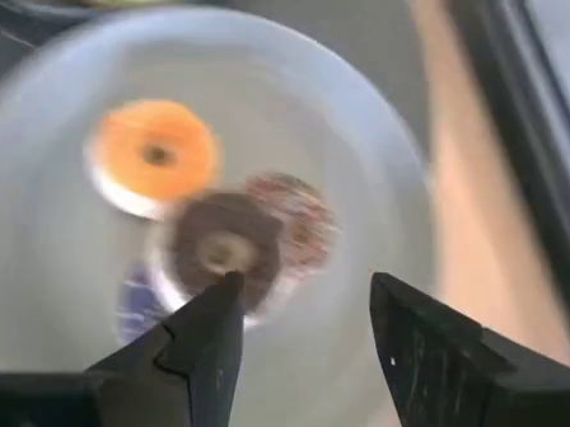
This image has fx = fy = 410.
From the fingertips, the distance to the orange donut comes to 8.6 centimeters.
Counting only the direction the gripper points, the light grey plate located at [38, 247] is ahead of the jaw tips by 5.3 centimeters.
To bring the tool in line with the light grey plate, nudge it left.
